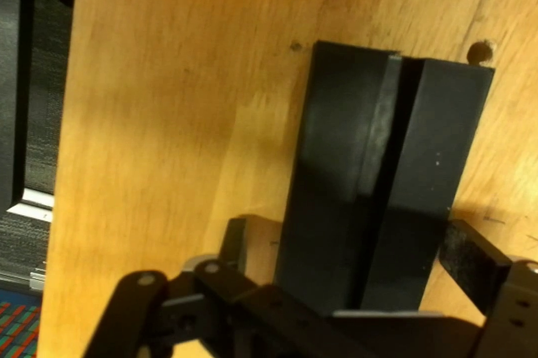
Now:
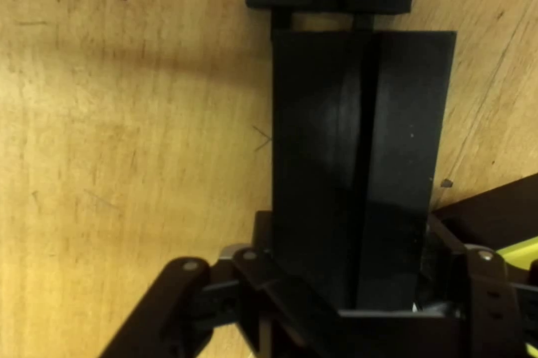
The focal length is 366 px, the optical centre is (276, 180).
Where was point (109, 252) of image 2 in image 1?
out of view
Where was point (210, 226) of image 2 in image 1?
out of view
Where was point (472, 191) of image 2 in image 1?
out of view
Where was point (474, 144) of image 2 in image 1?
out of view
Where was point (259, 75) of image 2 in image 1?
out of view
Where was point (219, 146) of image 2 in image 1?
out of view
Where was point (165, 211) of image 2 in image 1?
out of view
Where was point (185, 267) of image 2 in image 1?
on the gripper
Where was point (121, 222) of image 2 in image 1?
out of view
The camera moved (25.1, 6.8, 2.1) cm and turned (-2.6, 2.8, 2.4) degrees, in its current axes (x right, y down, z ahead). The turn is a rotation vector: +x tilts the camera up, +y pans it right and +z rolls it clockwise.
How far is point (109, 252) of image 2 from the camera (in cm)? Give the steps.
Same point in image 1: out of view, so can't triangulate
Depth by eye ≈ 18.7 cm
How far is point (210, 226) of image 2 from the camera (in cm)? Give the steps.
Same point in image 1: out of view, so can't triangulate
Depth by eye ≈ 18.5 cm
